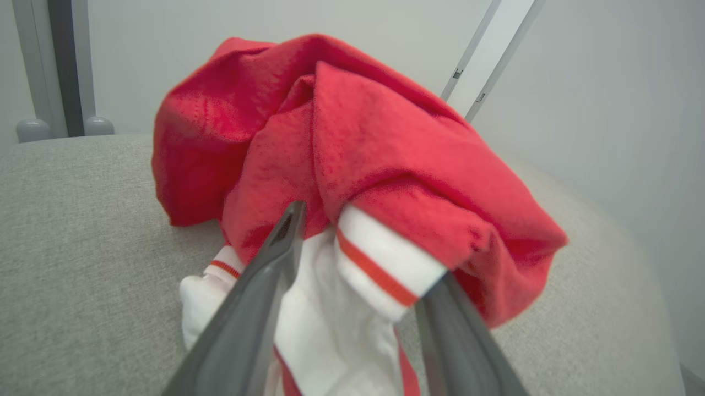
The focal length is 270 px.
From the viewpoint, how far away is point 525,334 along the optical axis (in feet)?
0.62

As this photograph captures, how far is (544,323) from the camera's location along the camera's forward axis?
0.21m

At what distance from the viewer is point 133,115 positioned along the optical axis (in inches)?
18.08

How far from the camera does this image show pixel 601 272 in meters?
0.31

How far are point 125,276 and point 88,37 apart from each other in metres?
0.44

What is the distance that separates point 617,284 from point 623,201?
0.45m

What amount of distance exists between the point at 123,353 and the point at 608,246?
0.56 metres

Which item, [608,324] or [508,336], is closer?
[508,336]

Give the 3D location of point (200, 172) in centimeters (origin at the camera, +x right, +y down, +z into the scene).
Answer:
(-7.4, -1.2, 13.2)

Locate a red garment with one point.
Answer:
(358,137)

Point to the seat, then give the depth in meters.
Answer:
(82, 220), 0.150 meters

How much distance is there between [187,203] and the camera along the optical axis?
0.486 ft

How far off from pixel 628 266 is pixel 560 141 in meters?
0.44

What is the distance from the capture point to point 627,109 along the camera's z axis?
0.57 m

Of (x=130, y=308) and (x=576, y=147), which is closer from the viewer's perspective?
(x=130, y=308)

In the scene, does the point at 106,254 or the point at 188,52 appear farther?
the point at 188,52

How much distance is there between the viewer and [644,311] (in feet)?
0.90

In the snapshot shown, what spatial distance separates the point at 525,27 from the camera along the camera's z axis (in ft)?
2.29

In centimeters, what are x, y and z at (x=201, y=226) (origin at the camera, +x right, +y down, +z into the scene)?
(-9.3, 1.9, 16.8)
